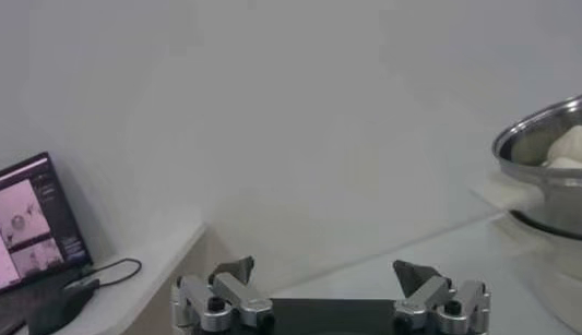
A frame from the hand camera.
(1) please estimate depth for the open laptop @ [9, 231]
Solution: About 76.4 centimeters.
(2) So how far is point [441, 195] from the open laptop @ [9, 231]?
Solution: About 88.6 centimeters.
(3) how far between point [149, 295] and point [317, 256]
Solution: About 35.0 centimeters.
